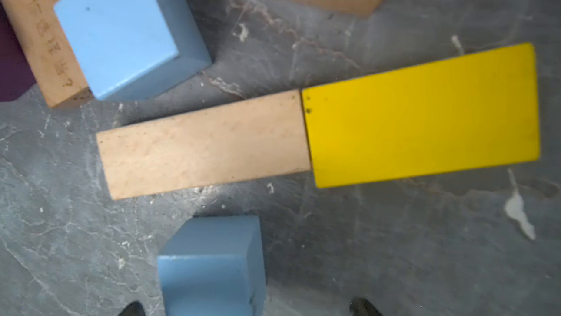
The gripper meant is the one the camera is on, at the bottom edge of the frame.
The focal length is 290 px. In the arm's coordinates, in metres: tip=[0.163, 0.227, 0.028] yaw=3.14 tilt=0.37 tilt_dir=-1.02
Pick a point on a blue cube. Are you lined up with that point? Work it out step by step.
Blue cube: at (212, 281)
Going straight down, the gripper lands at: (249, 314)
Gap right in the image ≈ -0.010 m
Gap up in the image ≈ 0.013 m
Image right, in the arm's axes = (cos(yaw), sin(yaw)) = (cos(3.14), sin(3.14)) = (-1.000, 0.002)
Image up, in the arm's axes = (-sin(yaw), cos(yaw)) = (-0.002, -1.000)
Move = gap right × image right + gap up × image up = -0.010 × (-1.000, 0.002) + 0.013 × (-0.002, -1.000) = (0.010, -0.013) m
Goal = tip + move = (0.163, 0.227) + (0.010, -0.013) = (0.173, 0.214) m
Length of the move = √(0.010² + (-0.013)²) = 0.016 m
Lined up (within 0.02 m)? 0.016 < 0.02, so yes
